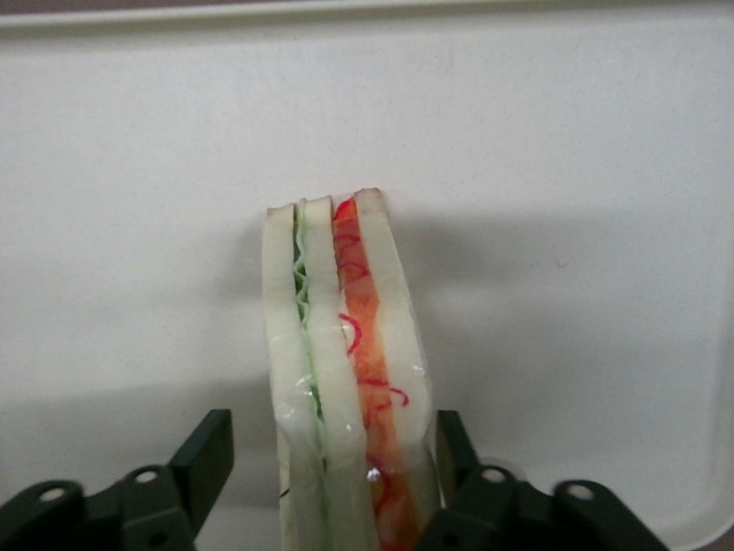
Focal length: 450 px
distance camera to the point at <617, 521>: 4 in
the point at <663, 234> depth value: 8 in
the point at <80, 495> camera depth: 4 in
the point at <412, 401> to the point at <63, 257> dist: 6 in
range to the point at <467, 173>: 7 in
